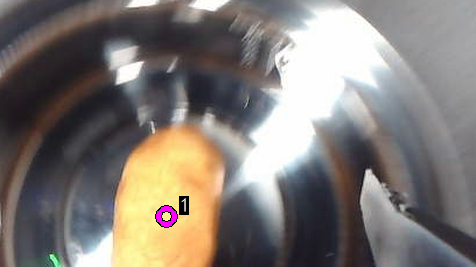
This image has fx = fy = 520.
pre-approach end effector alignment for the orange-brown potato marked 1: left by 0.8 centimeters, down by 6.6 centimeters
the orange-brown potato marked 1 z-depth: 24.2 centimeters
